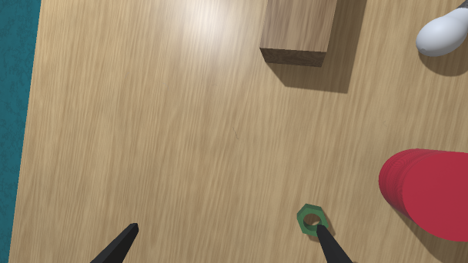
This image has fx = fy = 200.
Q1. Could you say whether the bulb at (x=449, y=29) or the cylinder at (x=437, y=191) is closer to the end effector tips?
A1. The cylinder.

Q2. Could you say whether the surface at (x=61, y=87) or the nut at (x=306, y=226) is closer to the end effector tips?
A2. The nut at (x=306, y=226).

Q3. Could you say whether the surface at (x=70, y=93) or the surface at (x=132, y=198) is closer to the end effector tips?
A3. The surface at (x=132, y=198).

